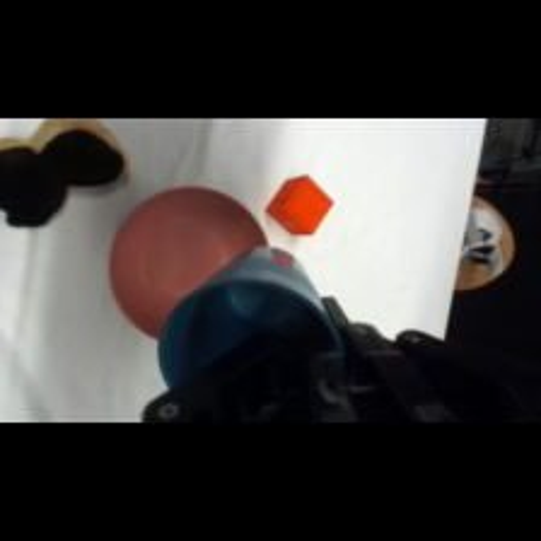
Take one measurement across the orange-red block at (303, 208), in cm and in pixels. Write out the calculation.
Physical span ≈ 6.7 cm
Edges: (281, 190), (320, 223)
Span in the image = √((320 - 281)² + (223 - 190)²) = 51 px
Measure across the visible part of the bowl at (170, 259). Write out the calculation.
Physical span ≈ 16.2 cm
Edges: (116, 297), (232, 199)
Span in the image = √((232 - 116)² + (297 - 199)²) = 152 px
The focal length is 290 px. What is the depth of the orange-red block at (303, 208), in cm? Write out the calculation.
Distance from the camera = focal length · physical span / span in the image = 290 · 6.7 / 51 = 38.1 cm
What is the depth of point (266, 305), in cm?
19.0
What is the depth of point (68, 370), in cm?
33.1
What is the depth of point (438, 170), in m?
0.550
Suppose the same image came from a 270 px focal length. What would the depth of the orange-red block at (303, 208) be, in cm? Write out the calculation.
Distance from the camera = focal length · physical span / span in the image = 270 · 6.7 / 51 = 35.5 cm
